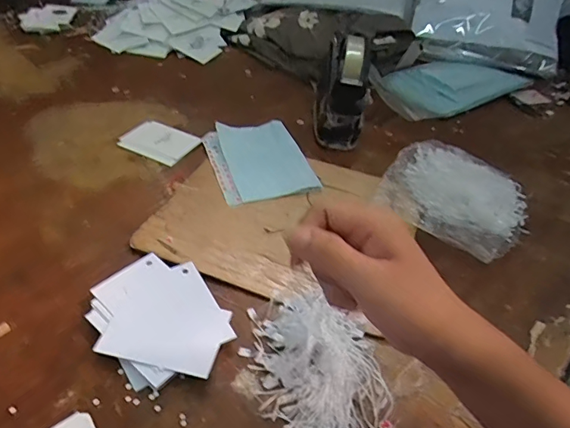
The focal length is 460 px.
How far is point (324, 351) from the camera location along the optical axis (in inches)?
15.82

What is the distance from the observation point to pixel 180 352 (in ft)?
1.290

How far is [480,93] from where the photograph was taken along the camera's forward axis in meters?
0.816

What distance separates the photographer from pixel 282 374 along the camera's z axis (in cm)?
39.5

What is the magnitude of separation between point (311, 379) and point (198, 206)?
25.1 centimetres

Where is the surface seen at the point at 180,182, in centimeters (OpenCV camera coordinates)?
(-13.2, -4.0, 58.3)

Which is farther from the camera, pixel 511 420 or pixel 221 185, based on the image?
pixel 221 185

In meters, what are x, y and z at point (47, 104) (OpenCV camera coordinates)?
(-0.359, -0.166, 0.699)

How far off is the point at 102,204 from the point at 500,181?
1.626 ft

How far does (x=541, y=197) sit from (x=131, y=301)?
21.11 inches

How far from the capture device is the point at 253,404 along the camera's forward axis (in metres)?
0.379

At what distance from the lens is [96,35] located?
875mm

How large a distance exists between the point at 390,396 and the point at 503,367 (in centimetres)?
13.9

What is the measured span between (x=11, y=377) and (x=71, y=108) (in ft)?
1.438

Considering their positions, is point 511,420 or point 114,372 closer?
point 511,420

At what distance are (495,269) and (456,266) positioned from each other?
0.151ft

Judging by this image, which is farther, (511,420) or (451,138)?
(451,138)

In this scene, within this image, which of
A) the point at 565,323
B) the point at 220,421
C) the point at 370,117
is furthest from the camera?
the point at 370,117

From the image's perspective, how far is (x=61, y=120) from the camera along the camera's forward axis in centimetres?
66.5

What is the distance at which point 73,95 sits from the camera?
0.725 metres

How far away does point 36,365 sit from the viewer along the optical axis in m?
0.392

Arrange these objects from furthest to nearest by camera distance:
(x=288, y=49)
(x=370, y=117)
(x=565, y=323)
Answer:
(x=288, y=49) > (x=370, y=117) > (x=565, y=323)

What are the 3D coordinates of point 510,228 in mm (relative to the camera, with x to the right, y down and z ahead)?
(270, 17, 554)
